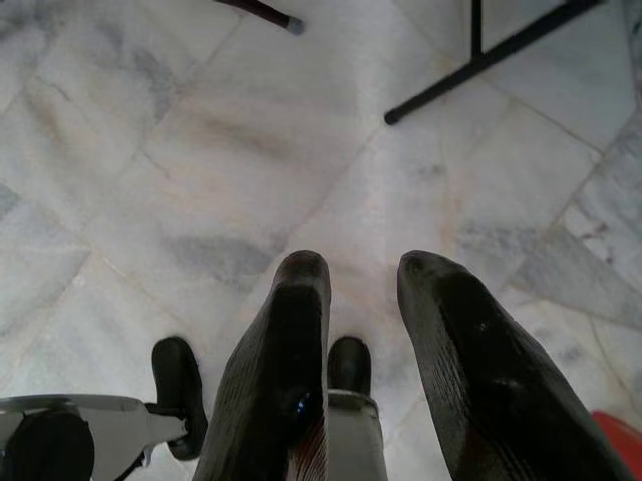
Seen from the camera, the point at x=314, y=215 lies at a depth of 27 inches.
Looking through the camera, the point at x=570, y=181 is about 26 inches away.
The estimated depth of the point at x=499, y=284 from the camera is 26 inches.
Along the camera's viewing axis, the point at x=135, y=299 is 28 inches out.
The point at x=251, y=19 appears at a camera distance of 29 inches.
